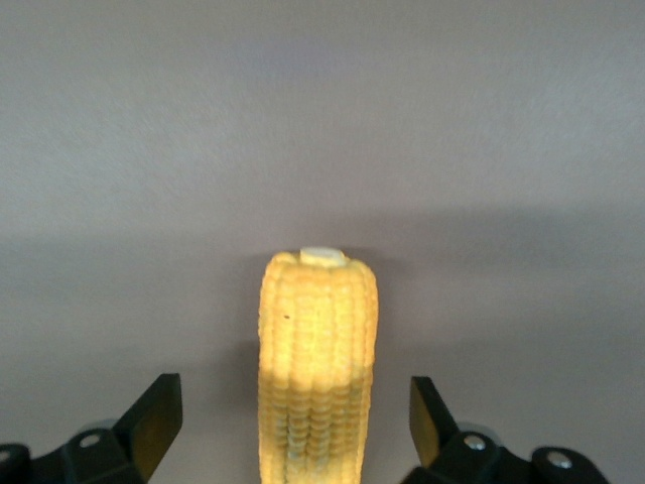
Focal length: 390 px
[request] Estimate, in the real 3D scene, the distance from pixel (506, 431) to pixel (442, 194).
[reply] 5.0 in or so.
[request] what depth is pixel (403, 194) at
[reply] 7.2 in, roughly.
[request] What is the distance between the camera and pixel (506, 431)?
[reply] Looks like 7.9 in.
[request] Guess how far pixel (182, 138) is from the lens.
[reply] It's about 7.1 in away.
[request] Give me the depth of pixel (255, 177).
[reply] Looks like 7.2 in.
